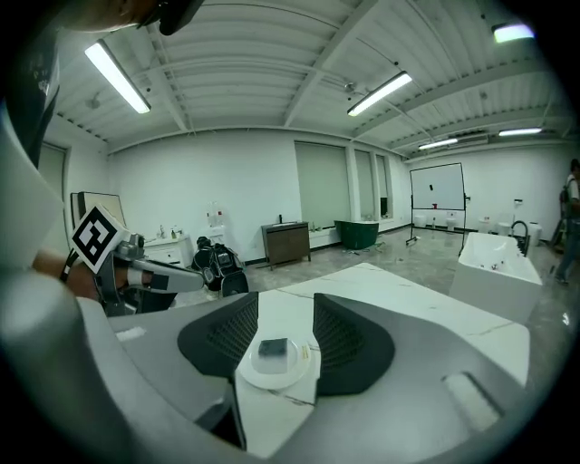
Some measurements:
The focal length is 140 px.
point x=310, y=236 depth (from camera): 3.08 metres.
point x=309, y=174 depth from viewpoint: 3.10 metres.
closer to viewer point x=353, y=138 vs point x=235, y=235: Point x=235, y=235.
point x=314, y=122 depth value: 2.61 metres.
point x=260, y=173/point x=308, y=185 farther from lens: Point x=308, y=185.
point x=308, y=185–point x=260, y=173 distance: 1.16 metres.
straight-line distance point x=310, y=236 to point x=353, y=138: 2.75 metres.
